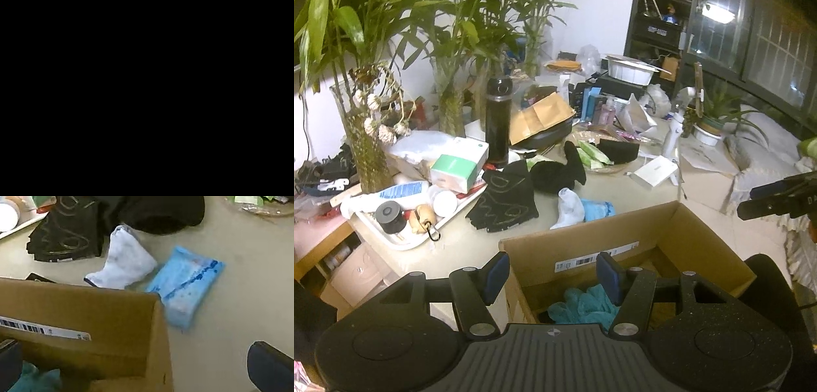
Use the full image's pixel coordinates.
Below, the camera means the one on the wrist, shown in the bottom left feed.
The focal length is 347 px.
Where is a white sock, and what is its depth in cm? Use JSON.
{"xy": [121, 258], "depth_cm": 45.8}
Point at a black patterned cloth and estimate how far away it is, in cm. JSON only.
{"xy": [67, 226], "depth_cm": 55.7}
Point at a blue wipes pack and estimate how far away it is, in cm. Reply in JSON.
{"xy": [185, 284], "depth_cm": 46.6}
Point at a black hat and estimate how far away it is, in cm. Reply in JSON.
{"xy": [169, 203], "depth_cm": 51.0}
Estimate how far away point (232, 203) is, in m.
0.58
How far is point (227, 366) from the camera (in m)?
0.40
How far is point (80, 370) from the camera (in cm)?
37.2
